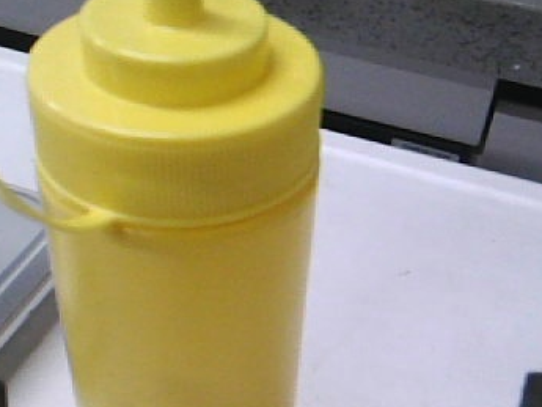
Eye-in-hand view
point (82, 382) z distance from camera	185 mm.
camera-nearest of point (162, 289) and point (324, 247)	Point (162, 289).
distance camera to point (440, 346)	320 mm.
point (404, 95) depth estimate	435 mm.
true distance point (440, 346) to point (162, 289)	193 mm.
